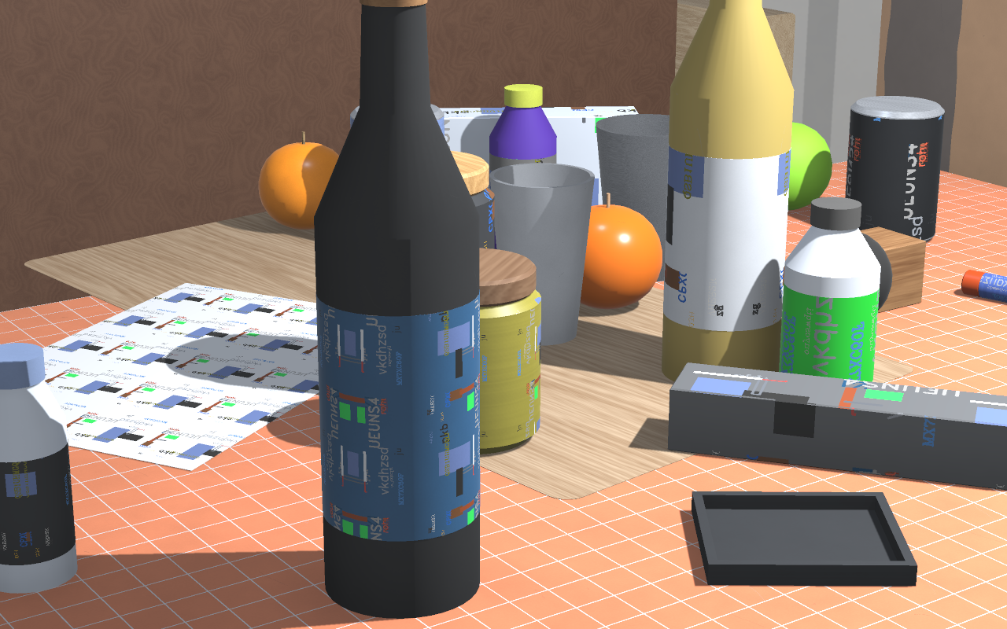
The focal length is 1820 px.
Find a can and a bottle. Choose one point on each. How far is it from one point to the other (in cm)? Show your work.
Can: at (896, 163), depth ≈ 144.2 cm
Bottle: at (398, 342), depth ≈ 81.6 cm
Gap in the image plane ≈ 38.2 cm
Depth gap = 144.2 - 81.6 = 62.6 cm
Total distance = √(gap in the image plane² + depth gap²) = √(38.2² + 62.6²) = 73.3 cm
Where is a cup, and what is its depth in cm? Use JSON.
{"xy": [547, 234], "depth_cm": 120.1}
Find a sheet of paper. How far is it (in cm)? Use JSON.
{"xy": [184, 373], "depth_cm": 117.7}
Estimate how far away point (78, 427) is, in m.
1.09
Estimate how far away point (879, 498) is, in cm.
96.5
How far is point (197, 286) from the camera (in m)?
1.36
